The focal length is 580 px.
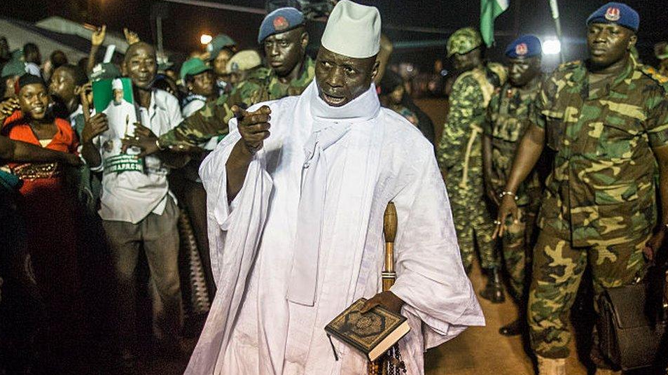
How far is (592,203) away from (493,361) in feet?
5.09

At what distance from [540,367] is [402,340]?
2.03 metres

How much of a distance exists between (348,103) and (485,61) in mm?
4683

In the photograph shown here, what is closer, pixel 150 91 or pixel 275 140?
pixel 275 140

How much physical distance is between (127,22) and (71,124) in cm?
574

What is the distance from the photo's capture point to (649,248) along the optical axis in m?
3.79

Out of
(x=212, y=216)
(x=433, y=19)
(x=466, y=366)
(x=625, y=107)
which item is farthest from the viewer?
(x=433, y=19)

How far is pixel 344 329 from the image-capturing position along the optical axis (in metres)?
2.05

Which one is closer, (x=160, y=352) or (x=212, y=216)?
(x=212, y=216)

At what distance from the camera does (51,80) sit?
5501mm

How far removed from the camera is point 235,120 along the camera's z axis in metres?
2.50

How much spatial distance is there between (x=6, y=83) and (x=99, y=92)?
234 cm

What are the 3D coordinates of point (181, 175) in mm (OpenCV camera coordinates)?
(-1378, -110, 5218)

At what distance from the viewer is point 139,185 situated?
4202mm

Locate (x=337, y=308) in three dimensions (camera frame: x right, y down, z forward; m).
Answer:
(0.02, 0.48, 2.31)

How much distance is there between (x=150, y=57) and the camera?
4.45 m

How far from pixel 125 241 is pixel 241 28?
8.85m

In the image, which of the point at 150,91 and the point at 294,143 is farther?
the point at 150,91

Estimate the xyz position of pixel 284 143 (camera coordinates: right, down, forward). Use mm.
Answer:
(-207, -186, 2425)

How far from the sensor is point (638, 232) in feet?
12.4

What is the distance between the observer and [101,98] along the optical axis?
4.20m

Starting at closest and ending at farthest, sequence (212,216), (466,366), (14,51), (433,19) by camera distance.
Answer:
(212,216) < (466,366) < (14,51) < (433,19)

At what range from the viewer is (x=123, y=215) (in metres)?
4.19
